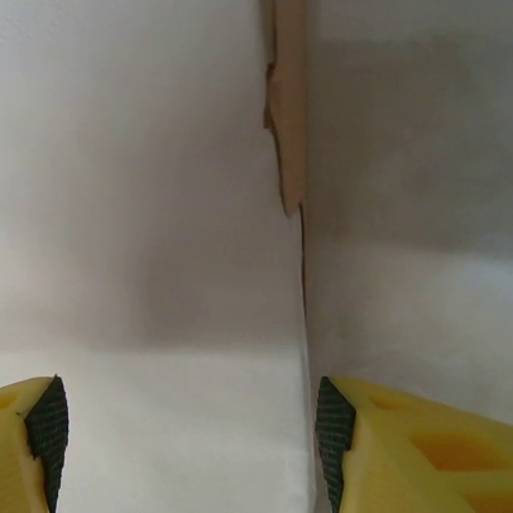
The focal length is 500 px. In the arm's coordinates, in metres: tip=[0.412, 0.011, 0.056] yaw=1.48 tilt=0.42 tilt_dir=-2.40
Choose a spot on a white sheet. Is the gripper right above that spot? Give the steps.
White sheet: at (30, 171)
Where the gripper would land: (244, 315)
Gap right in the picture ≈ -0.064 m
Gap up in the picture ≈ 0.038 m
Picture right, in the arm's axes = (cos(yaw), sin(yaw)) = (cos(1.48), sin(1.48)) = (0.091, 0.996)
Picture up, in the arm's axes = (-sin(yaw), cos(yaw)) = (-0.996, 0.091)
Move = gap right × picture right + gap up × picture up = -0.064 × (0.091, 0.996) + 0.038 × (-0.996, 0.091) = (-0.044, -0.060) m
Target = tip + move = (0.412, 0.011) + (-0.044, -0.060) = (0.368, -0.049) m
Distance to move = √((-0.044)² + (-0.060)²) = 0.074 m
Lined up (within 0.02 m)? 0.074 ≥ 0.02, so no
